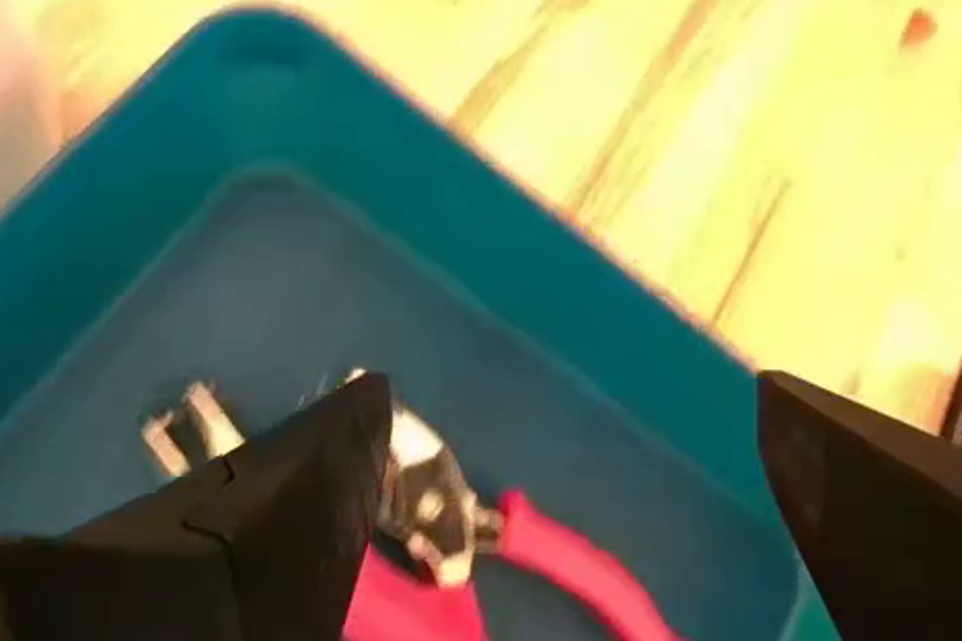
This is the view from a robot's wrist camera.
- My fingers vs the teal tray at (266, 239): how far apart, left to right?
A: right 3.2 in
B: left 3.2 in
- B
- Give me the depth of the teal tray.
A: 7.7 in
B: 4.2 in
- A
